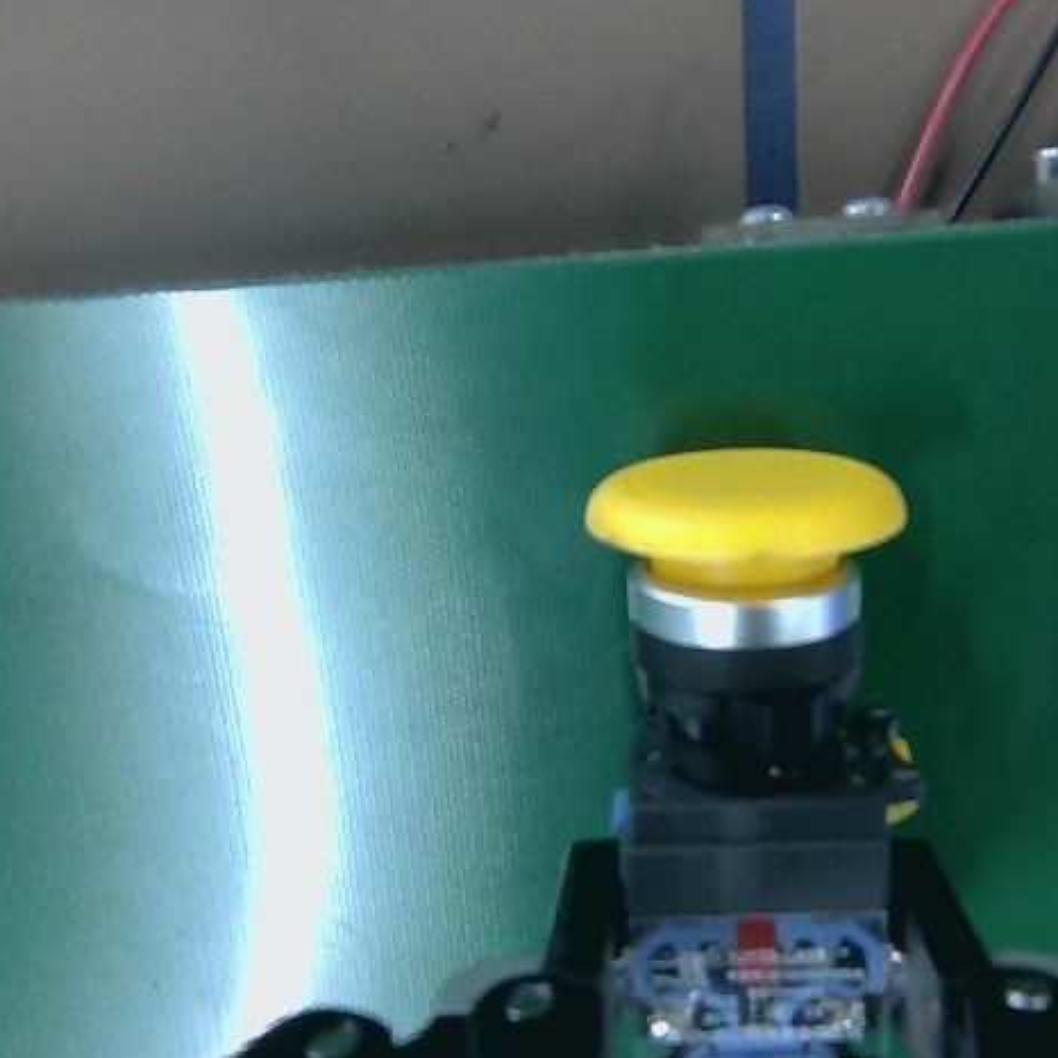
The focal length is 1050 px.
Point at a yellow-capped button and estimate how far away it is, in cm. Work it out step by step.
Location: (727, 523)
Endpoints: (591, 532), (904, 511)
Size in pixels = sqrt((904 - 591)**2 + (532 - 511)**2) = 314 px
Actual size ~ 4.0 cm
Distance from the camera = focal length * actual size / size in pixels = 1050 * 4.0 / 314 = 13.4 cm
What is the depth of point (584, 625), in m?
0.16
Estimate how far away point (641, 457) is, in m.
0.15
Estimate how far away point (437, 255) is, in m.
0.22
